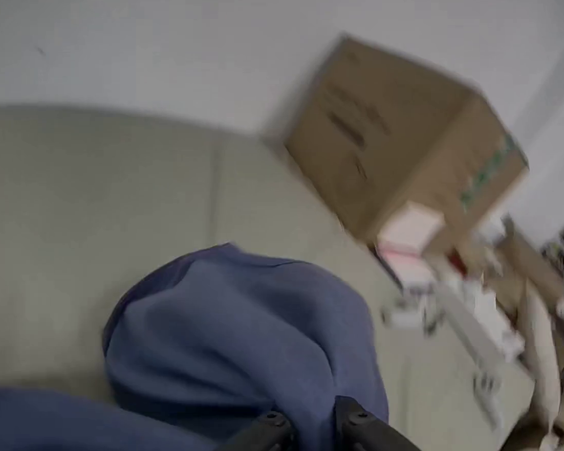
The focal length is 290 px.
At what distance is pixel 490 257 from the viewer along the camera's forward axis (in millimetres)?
1162

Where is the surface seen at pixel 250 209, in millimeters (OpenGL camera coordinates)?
(-67, 35, -622)

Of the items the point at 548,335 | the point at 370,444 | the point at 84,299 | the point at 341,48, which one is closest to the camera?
the point at 370,444

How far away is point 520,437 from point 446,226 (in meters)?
0.795

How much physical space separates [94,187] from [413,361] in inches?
26.09

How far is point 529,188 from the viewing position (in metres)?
1.867

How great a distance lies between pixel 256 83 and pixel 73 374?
3.181ft

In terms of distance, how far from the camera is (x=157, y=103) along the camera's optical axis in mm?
861

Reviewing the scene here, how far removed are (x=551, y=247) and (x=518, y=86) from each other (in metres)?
1.397

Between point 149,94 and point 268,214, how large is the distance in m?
0.597

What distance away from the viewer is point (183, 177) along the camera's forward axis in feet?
2.009

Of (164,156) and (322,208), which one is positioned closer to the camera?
(164,156)

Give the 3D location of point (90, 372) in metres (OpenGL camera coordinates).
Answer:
(-0.205, -0.138, -0.234)

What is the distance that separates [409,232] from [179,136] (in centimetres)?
69.4

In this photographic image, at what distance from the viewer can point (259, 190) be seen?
710 mm

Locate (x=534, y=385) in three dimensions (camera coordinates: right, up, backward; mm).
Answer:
(778, -460, -565)

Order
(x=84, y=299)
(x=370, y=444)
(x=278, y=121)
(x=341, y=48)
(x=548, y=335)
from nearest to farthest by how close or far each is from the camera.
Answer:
(x=370, y=444) < (x=84, y=299) < (x=548, y=335) < (x=341, y=48) < (x=278, y=121)

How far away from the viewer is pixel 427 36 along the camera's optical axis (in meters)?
0.966

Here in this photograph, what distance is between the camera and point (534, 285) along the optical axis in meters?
1.094

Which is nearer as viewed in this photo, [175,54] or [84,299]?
[84,299]

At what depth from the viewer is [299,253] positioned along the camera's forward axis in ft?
1.846

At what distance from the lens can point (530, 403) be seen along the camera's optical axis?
1.833 feet

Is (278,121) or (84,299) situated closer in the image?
(84,299)
